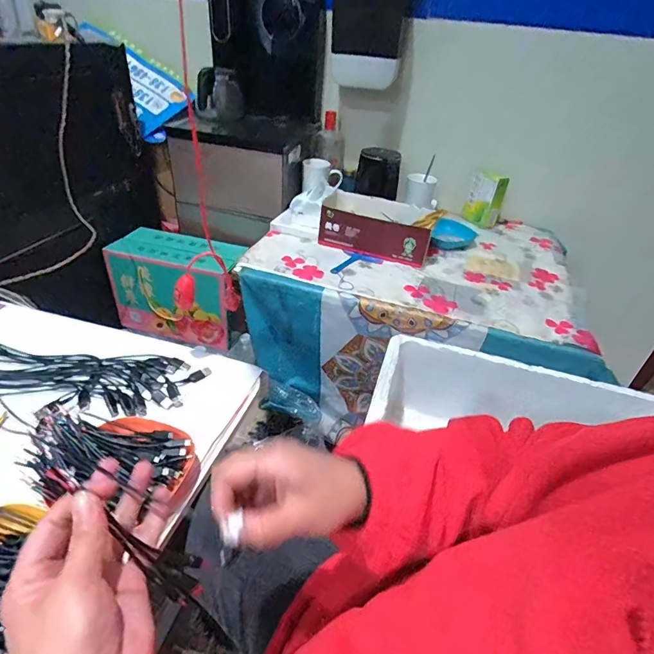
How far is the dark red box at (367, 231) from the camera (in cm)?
98.8
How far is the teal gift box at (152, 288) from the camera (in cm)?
112.9
